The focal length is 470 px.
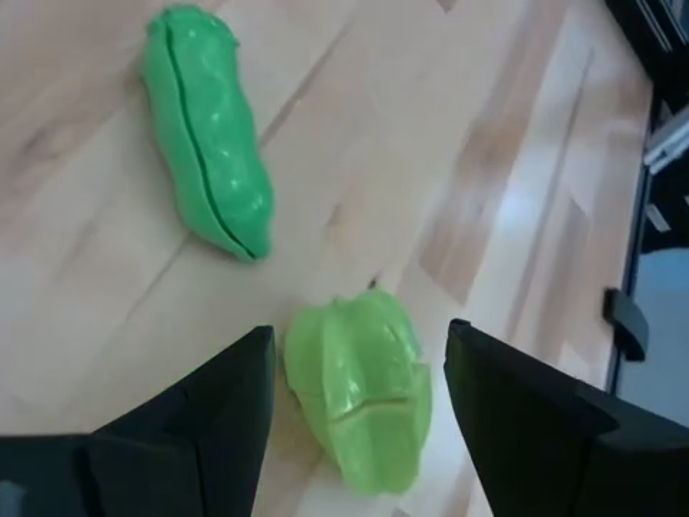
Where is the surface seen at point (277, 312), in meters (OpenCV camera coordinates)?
(-0.026, 0.021, 0.177)

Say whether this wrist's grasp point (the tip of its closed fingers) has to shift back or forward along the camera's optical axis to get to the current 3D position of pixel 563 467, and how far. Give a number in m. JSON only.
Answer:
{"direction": "back", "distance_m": 0.046}

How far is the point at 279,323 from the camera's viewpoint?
176 mm

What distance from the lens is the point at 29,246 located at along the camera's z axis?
13.0cm

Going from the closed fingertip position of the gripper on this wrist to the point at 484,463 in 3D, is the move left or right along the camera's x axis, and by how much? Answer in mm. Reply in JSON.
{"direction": "right", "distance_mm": 23}

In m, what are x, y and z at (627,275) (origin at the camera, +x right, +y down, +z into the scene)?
(0.218, 0.013, 0.372)

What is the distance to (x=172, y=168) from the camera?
0.486 feet

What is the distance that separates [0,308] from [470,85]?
0.263 m

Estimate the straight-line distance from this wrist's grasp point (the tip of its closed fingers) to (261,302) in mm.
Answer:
72

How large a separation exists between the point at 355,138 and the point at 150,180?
0.100 m

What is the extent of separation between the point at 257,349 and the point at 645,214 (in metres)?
0.431

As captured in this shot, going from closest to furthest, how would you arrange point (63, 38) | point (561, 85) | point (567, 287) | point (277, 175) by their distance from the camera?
1. point (63, 38)
2. point (277, 175)
3. point (567, 287)
4. point (561, 85)

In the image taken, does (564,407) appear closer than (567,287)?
Yes

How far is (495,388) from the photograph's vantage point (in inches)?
3.23

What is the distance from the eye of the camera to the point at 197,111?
0.144 metres

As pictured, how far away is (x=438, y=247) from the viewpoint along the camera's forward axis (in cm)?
24.1

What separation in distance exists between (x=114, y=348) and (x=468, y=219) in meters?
0.191

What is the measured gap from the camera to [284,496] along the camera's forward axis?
0.543ft

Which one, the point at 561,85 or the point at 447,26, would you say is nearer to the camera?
the point at 447,26

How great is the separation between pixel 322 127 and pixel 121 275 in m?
0.109

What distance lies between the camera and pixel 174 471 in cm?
5.1

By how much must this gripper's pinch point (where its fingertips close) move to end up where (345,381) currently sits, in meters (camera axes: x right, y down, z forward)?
(-0.003, 0.019, 0.038)

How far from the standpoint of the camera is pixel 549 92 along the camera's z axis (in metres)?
0.346

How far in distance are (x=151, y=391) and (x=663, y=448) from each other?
136 millimetres

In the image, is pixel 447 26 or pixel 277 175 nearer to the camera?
pixel 277 175

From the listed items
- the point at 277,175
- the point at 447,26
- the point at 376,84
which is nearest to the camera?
the point at 277,175

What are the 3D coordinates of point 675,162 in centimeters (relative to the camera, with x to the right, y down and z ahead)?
(36.6, -10.6, 53.7)
